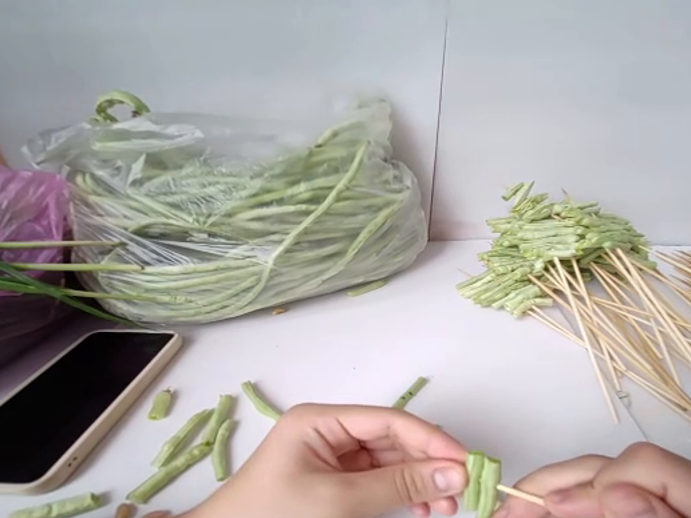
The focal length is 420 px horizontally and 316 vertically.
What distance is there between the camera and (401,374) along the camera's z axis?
28.5cm

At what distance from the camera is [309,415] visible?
0.542 ft

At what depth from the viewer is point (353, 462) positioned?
17.2 cm

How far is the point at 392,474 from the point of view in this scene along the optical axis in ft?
0.474

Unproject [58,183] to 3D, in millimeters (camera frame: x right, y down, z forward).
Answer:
(-211, -72, 341)

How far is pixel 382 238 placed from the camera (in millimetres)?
391

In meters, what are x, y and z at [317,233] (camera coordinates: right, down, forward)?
(-0.022, -0.027, 0.364)

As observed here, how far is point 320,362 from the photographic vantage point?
311mm

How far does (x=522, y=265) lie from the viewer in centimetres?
36.6

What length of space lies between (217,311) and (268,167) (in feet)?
0.526

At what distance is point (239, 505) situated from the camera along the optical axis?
0.450 feet

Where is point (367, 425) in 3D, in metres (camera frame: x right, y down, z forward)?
(0.009, 0.092, 0.162)

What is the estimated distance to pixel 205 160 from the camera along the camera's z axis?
0.342 m
